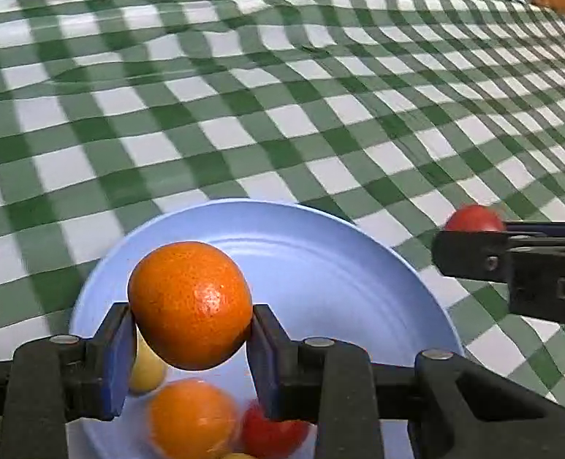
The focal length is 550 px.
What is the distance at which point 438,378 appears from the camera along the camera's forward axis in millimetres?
91

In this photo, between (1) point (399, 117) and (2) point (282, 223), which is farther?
(1) point (399, 117)

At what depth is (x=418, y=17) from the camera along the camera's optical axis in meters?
0.66

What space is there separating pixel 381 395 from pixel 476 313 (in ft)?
0.86

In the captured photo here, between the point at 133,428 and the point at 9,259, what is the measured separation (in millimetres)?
122

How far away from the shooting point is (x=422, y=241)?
373 millimetres

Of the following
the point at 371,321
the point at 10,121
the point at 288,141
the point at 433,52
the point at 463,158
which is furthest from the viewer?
the point at 433,52

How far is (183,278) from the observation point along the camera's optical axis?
0.14 meters

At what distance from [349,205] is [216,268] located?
255 millimetres

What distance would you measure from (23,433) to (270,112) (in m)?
0.38

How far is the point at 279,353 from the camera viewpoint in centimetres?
11.2

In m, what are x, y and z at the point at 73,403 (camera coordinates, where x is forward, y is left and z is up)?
(0.093, 0.038, -0.033)

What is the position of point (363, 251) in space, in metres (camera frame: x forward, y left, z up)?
(0.322, -0.049, -0.014)

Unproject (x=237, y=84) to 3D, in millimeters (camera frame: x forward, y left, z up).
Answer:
(437, 36, 119)

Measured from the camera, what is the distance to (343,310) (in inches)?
12.12

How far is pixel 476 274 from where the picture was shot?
194 millimetres

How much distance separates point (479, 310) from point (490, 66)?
415 millimetres

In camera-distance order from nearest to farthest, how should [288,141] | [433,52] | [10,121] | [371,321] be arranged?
[371,321]
[10,121]
[288,141]
[433,52]

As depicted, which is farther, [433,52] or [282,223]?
[433,52]

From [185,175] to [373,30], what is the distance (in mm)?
362

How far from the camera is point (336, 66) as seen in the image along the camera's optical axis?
507 mm

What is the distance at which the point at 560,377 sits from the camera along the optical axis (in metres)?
0.32

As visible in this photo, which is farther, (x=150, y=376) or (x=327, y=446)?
(x=150, y=376)
